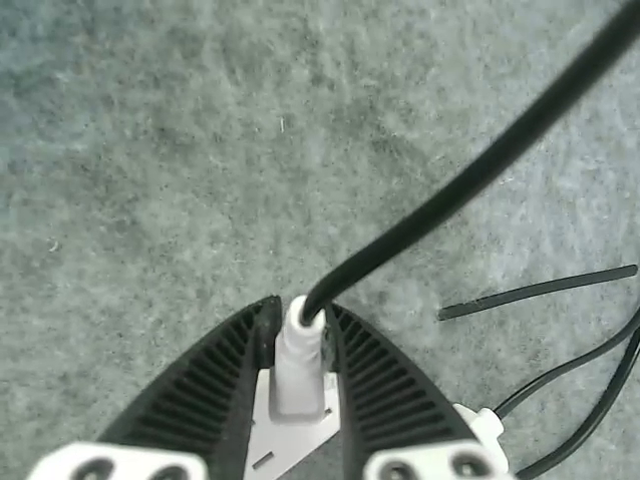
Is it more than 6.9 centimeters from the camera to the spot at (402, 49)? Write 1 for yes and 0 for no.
1
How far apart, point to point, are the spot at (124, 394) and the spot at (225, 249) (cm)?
The distance of the spot at (124, 394) from the spot at (225, 249) is about 5.3 centimeters.
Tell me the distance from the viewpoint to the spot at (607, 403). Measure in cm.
From the viewpoint of this photo, the spot at (607, 403) is 20.1 centimeters away.
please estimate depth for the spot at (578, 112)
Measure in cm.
In camera coordinates, the spot at (578, 112) has a depth of 19.1 centimeters.
